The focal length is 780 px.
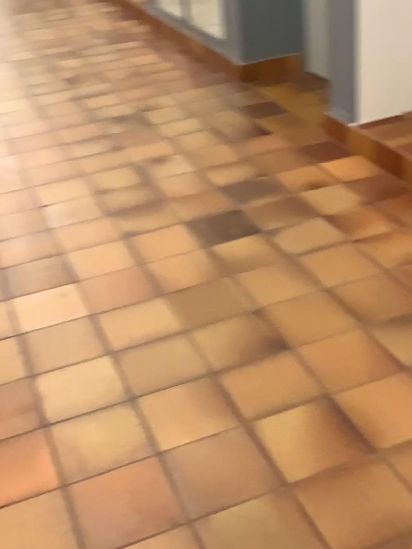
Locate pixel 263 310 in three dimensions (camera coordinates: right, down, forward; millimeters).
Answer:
(189, 119, 2557)

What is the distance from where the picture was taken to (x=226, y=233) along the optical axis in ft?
10.1

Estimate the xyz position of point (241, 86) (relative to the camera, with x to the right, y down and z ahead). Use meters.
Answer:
(0.21, -1.13, 4.74)

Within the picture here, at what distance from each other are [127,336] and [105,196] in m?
1.16

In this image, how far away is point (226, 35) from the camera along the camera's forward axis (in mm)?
4785

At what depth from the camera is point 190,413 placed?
2144 millimetres

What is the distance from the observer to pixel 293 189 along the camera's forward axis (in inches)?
133

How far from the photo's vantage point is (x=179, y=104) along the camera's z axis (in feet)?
15.0

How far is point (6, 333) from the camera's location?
8.52 ft

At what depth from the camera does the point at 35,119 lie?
462cm

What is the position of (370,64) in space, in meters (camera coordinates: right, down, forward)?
(0.74, -0.95, 3.53)

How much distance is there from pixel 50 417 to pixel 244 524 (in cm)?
69

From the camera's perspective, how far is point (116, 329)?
256 cm

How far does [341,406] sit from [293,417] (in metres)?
0.13

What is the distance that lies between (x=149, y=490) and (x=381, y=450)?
0.58m

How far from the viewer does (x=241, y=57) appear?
4846 mm
